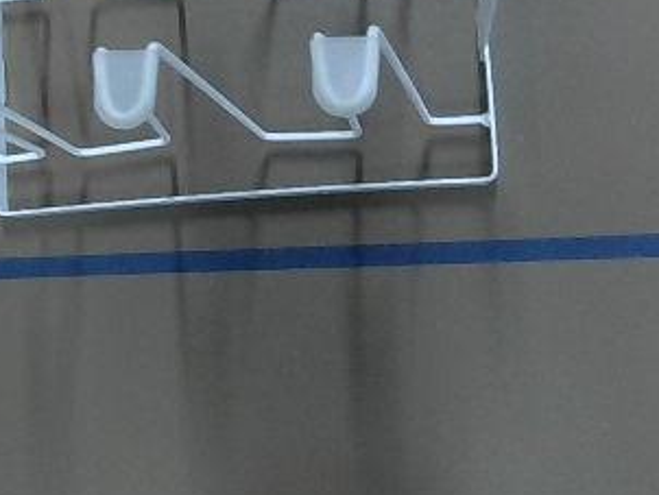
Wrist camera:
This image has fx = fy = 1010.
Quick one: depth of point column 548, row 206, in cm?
44.1 cm
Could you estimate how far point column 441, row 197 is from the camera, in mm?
446 mm
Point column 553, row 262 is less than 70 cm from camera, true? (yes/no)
Yes
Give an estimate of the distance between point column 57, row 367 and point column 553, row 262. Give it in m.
0.225 m
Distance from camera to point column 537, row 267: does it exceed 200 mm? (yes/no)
Yes
